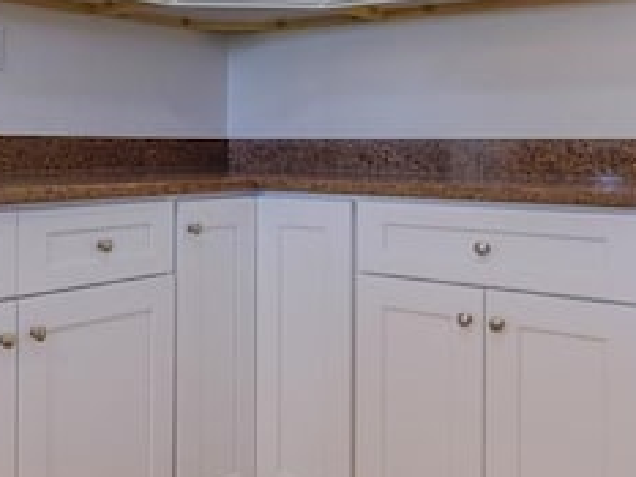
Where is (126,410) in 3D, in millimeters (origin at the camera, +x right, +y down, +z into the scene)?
(-389, 343, 1710)

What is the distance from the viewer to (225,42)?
267 cm

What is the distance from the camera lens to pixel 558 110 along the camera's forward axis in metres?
2.18

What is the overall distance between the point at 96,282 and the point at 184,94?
107 cm

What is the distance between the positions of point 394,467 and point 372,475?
2.3 inches

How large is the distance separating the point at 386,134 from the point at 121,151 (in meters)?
0.74

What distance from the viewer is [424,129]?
7.74ft

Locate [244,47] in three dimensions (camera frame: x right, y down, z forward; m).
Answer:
(-0.24, -0.60, 2.66)

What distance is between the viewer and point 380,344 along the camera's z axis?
185 centimetres

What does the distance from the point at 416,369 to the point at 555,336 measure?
30 cm

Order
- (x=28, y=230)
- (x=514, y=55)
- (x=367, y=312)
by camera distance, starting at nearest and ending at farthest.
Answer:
(x=28, y=230) < (x=367, y=312) < (x=514, y=55)

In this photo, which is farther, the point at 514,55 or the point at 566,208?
the point at 514,55

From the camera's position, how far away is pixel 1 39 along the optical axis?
2.02 meters

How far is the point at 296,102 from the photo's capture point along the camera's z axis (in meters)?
2.58

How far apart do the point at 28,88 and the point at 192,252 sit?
2.20 feet

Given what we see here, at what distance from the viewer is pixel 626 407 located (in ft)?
5.19

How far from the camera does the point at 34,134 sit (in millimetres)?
2115

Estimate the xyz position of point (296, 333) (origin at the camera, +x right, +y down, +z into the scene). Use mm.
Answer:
(-58, 214, 1968)

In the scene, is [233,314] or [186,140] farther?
[186,140]

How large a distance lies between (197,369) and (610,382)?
0.82m

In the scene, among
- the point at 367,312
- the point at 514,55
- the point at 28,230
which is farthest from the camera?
the point at 514,55

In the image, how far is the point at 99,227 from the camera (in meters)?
1.61

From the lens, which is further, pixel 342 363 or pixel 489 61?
pixel 489 61
